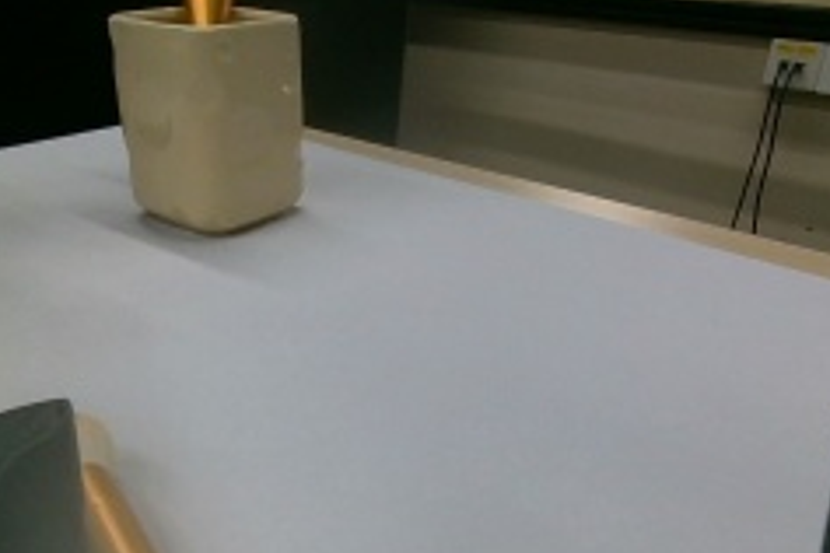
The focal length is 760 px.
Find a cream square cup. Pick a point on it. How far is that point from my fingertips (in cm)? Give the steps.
Where the fingertips would meet: at (443, 418), depth ≈ 11.2 cm
Cream square cup: at (208, 78), depth ≈ 37.7 cm
Ahead = object depth - fingertip depth = 37.7 - 11.2 = 26.5 cm
Right of the fingertips ≈ -9.6 cm
Down from the fingertips ≈ -15.3 cm
Distance = √(ahead² + right² + down²) = √(26.5² + (-9.6)² + (-15.3)²) = 32.1 cm
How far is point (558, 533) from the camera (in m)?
0.22
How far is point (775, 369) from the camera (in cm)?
30.8
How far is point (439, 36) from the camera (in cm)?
162.6
